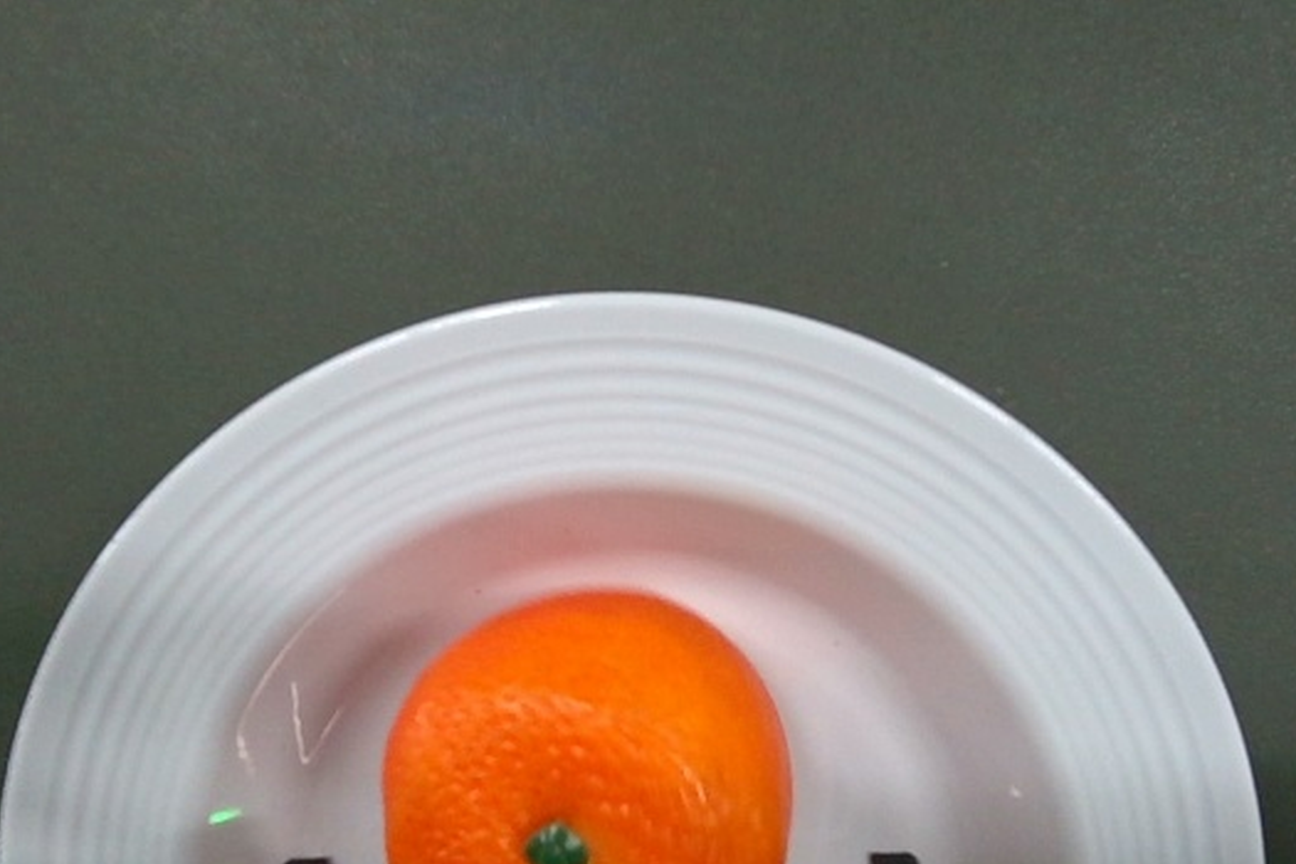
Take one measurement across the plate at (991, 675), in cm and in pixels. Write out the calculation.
True size ≈ 21.2 cm
Edges: (23, 718), (1233, 718)
Size in the image = 1233 - 23 = 1210 px
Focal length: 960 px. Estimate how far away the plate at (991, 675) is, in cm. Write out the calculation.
Distance = focal length · true size / size in the image = 960 · 21.2 / 1210 = 16.8 cm
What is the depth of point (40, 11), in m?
0.180
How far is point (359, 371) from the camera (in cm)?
15.9
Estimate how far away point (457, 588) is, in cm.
17.6
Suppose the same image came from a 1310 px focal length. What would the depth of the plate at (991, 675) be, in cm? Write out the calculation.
Distance = focal length · true size / size in the image = 1310 · 21.2 / 1210 = 23.0 cm
